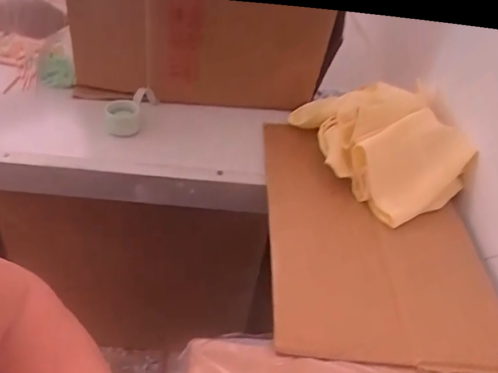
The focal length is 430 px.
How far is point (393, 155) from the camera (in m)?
0.503
